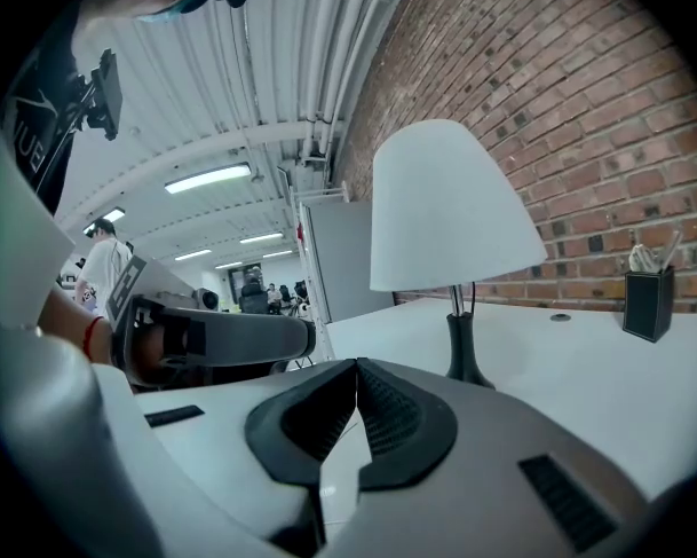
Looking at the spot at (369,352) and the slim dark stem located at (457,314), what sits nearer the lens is the slim dark stem located at (457,314).
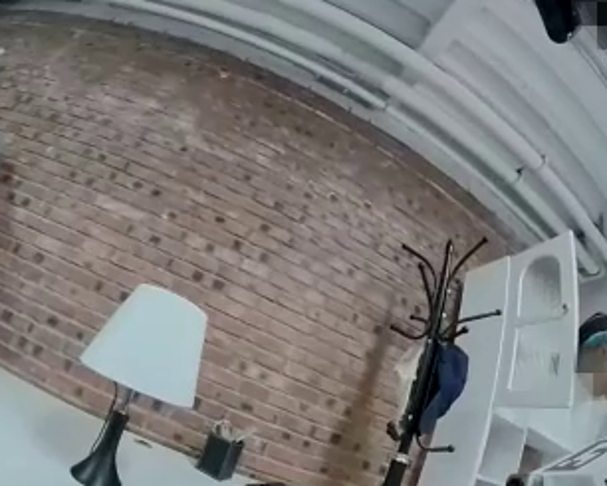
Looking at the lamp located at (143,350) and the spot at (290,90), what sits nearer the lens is the lamp located at (143,350).
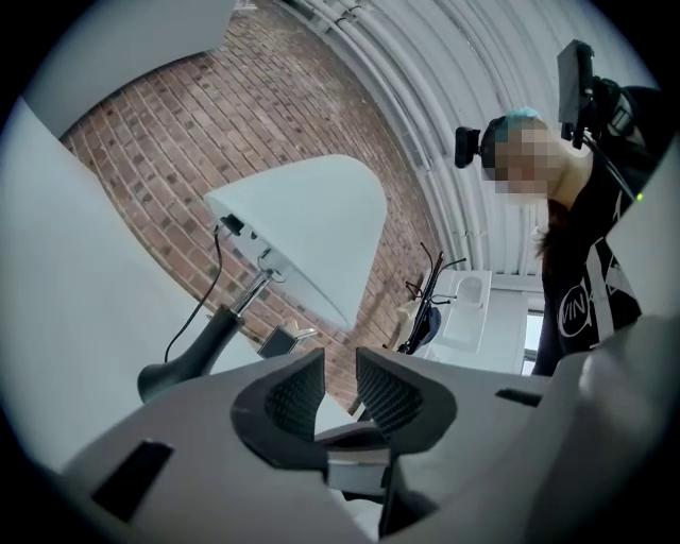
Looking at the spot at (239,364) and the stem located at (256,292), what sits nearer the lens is the stem located at (256,292).
